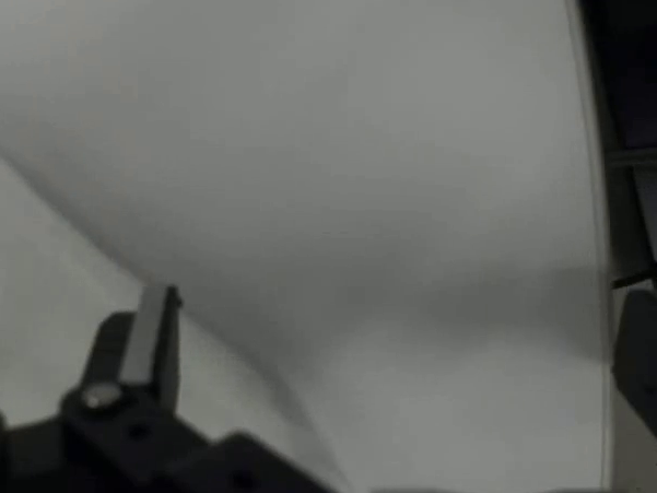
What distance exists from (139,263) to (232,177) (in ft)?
0.100

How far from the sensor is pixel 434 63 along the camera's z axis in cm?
16.9

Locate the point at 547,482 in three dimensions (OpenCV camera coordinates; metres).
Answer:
(0.046, 0.050, 0.178)

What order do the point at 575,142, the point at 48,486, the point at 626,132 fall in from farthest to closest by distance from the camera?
the point at 626,132 → the point at 575,142 → the point at 48,486

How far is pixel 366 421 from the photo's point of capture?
0.596ft

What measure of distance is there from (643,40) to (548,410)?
78.8cm

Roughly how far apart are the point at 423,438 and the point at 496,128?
6.9 centimetres

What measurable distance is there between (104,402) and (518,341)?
0.315 ft

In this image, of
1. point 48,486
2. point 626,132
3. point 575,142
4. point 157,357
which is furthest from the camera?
point 626,132

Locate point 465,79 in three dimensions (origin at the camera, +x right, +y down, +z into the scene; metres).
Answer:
(0.028, -0.035, 0.168)

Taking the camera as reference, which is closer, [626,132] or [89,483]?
[89,483]

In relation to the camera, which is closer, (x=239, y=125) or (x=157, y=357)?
(x=157, y=357)

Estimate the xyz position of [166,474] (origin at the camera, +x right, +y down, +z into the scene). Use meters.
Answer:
(-0.019, 0.027, 0.092)

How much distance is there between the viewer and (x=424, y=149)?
0.172m

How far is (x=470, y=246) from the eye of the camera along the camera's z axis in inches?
6.82

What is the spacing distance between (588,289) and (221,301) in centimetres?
7.8

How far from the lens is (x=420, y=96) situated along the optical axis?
0.170 m

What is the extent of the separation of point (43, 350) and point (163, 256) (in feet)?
0.128

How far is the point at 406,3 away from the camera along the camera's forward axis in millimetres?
168

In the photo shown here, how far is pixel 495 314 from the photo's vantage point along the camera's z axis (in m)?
0.175

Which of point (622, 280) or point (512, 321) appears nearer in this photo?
point (512, 321)

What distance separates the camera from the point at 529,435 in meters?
0.177

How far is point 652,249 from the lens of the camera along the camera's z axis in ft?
2.911
